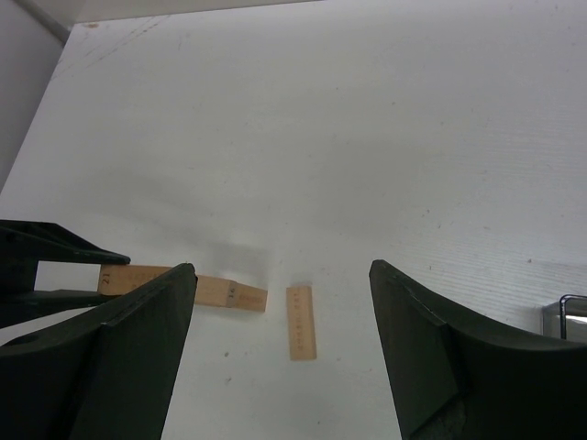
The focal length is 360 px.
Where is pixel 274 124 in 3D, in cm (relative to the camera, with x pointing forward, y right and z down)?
(47.4, -2.7, -12.9)

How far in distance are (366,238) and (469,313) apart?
30.3cm

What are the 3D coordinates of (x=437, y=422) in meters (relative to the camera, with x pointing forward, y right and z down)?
(0.080, 0.032, 0.045)

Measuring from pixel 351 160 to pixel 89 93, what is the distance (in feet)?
1.65

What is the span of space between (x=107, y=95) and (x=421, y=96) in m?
0.51

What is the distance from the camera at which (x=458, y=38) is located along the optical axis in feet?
1.37

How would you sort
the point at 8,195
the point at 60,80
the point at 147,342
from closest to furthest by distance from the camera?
the point at 147,342
the point at 8,195
the point at 60,80

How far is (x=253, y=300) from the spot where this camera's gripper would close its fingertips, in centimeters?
24.3

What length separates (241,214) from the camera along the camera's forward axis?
45.3 centimetres

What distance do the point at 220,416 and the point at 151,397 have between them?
331mm

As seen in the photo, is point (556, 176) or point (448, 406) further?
point (556, 176)

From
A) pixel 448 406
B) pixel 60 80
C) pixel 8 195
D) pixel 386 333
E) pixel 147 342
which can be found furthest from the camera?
pixel 60 80

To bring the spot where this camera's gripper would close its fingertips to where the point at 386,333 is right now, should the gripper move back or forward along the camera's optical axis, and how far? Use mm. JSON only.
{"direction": "back", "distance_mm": 24}

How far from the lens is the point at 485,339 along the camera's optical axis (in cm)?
6.8

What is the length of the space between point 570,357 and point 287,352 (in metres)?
0.37

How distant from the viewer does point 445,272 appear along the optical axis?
0.35 meters

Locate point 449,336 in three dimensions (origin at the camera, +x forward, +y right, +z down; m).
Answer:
(0.074, 0.032, 0.023)

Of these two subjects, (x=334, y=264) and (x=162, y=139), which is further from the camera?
(x=162, y=139)

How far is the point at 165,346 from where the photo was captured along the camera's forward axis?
0.374ft

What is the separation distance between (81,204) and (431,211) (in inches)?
20.06

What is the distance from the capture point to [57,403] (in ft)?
0.21

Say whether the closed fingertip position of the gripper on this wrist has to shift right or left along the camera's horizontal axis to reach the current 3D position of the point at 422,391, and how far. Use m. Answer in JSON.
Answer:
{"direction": "right", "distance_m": 0.037}

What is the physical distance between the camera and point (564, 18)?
38.1 centimetres

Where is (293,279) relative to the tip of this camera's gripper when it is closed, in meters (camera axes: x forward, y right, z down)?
(0.257, 0.003, 0.044)

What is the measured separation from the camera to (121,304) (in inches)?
3.88

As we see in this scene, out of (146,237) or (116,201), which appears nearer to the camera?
(146,237)

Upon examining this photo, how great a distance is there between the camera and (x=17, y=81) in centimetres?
71.3
